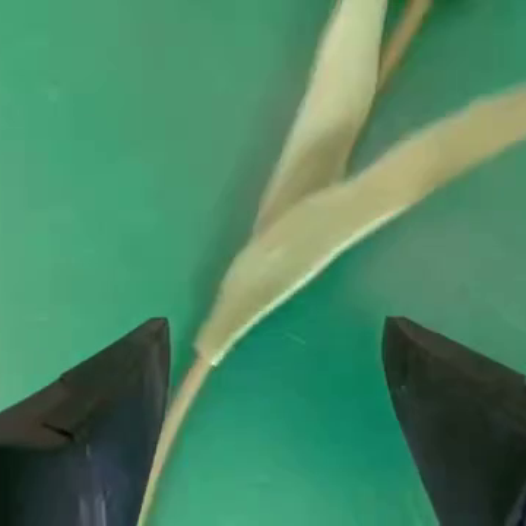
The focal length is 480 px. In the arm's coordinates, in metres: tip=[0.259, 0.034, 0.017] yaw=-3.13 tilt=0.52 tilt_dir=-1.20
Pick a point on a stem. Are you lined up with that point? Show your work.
Stem: at (200, 367)
Going straight down, the gripper lands at: (287, 337)
Offset right in the image ~ -0.024 m
Offset up in the image ~ -0.009 m
Image right, in the arm's axes = (cos(yaw), sin(yaw)) = (cos(-3.13), sin(-3.13)) = (-1.000, -0.012)
Image up, in the arm's axes = (-sin(yaw), cos(yaw)) = (0.012, -1.000)
Move = offset right * image right + offset up * image up = -0.024 * (-1.000, -0.012) + (-0.009) * (0.012, -1.000) = (0.024, 0.009) m
Target = tip + move = (0.259, 0.034) + (0.024, 0.009) = (0.283, 0.043) m
Length of the move = sqrt(0.024**2 + 0.009**2) = 0.026 m
Lined up (within 0.02 m)? 0.026 >= 0.02, so no
